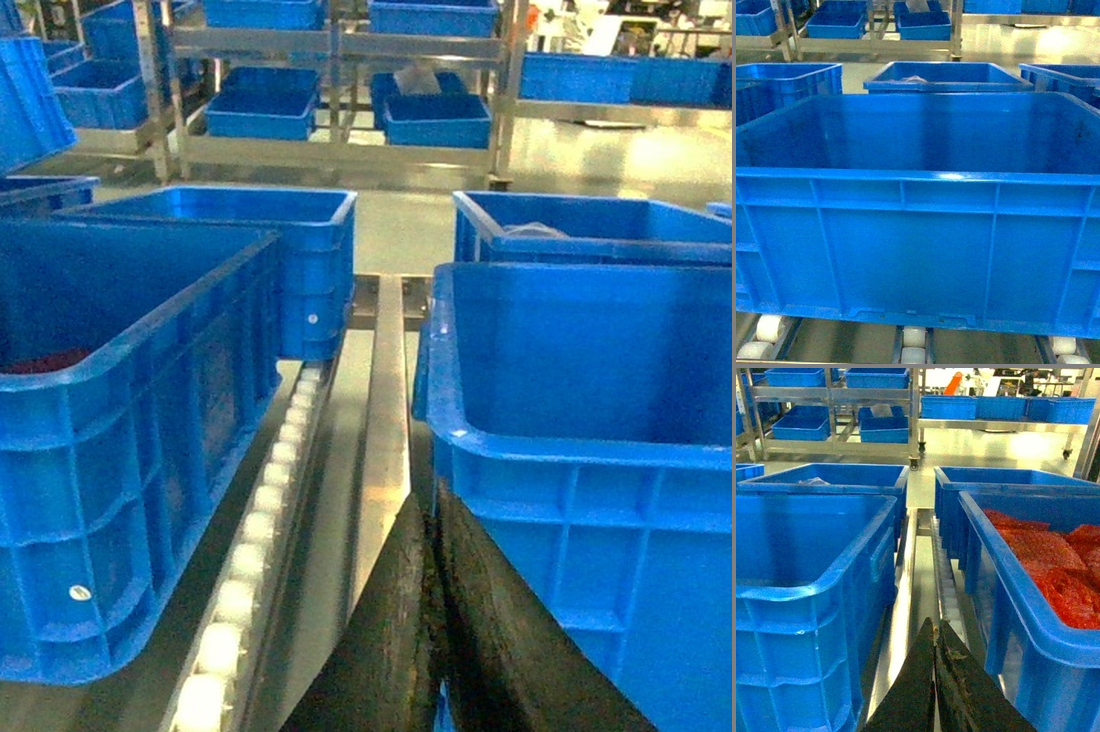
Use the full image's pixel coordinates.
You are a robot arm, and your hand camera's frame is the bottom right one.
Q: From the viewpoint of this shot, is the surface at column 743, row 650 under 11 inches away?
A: yes
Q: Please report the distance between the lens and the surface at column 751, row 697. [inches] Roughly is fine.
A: That's 9 inches.
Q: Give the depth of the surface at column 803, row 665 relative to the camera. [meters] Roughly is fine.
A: The camera is 0.21 meters from the surface at column 803, row 665.
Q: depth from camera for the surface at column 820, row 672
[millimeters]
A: Looks like 214 millimeters.
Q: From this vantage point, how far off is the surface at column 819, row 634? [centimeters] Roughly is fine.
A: It's roughly 20 centimeters from the lens.
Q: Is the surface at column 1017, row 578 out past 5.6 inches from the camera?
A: yes
